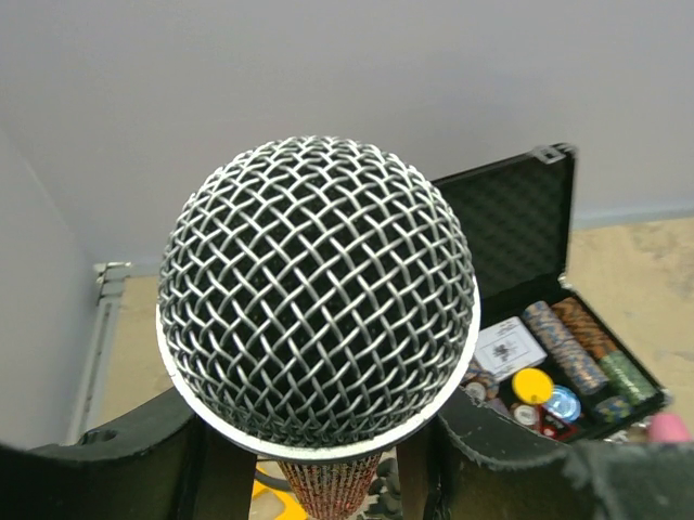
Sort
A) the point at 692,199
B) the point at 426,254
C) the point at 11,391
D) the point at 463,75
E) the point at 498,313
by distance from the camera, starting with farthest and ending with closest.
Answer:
the point at 692,199
the point at 498,313
the point at 463,75
the point at 11,391
the point at 426,254

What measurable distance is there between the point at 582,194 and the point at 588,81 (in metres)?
0.224

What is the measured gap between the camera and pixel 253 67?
55.8cm

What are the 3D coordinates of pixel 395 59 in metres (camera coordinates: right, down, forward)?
(0.060, -0.248, 0.574)

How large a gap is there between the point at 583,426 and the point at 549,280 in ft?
0.698

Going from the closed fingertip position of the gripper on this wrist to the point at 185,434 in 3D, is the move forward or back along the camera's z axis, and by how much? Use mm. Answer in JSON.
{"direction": "back", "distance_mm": 77}

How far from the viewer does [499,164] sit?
57.9cm

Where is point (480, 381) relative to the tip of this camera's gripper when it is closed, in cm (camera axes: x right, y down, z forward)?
(17.6, 13.0, 44.0)

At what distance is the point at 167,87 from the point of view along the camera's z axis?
562 mm

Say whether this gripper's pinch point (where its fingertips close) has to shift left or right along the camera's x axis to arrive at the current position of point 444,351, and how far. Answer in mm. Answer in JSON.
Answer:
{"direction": "right", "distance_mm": 21}

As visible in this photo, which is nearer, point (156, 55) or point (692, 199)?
point (156, 55)

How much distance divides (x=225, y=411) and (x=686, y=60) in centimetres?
79.6

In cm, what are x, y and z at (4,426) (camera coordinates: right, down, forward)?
(-36.9, 18.0, 50.1)

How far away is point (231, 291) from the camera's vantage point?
0.223 ft

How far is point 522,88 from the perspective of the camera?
24.78 inches

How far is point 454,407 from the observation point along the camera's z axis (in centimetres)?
8.1

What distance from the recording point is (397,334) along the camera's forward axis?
0.069m

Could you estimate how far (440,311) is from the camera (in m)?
0.073

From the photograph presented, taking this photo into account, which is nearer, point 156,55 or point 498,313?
point 156,55

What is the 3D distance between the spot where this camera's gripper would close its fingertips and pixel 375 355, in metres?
0.081

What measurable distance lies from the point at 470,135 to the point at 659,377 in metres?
0.429

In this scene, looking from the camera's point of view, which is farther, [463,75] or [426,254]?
[463,75]

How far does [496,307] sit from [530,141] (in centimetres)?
25.6

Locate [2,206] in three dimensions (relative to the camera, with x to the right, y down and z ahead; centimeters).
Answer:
(-39.8, -6.2, 54.0)

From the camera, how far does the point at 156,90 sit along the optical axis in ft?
1.847

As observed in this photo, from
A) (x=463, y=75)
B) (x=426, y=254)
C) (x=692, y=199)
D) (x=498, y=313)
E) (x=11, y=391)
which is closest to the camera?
(x=426, y=254)

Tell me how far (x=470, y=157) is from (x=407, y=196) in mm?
670
